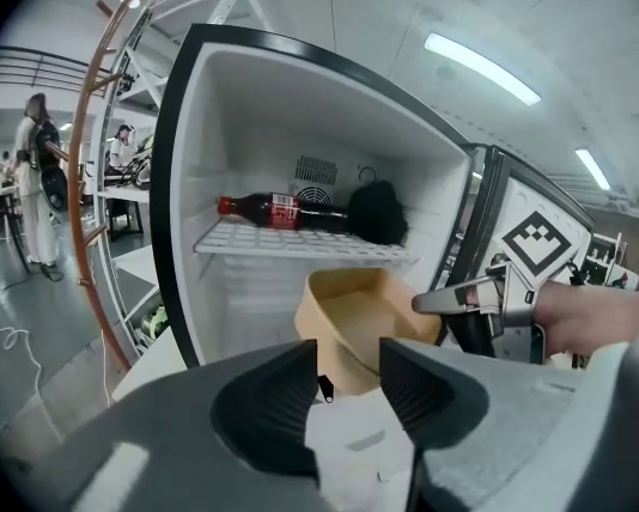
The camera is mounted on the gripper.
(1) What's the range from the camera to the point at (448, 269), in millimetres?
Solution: 271 millimetres.
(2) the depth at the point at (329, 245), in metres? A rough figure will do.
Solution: 0.28 metres.
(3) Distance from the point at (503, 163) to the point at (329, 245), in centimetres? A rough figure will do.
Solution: 31 centimetres.
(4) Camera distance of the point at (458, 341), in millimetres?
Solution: 162 millimetres.
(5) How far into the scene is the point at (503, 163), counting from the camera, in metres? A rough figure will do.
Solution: 0.17 metres.
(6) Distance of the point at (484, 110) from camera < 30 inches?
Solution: No.
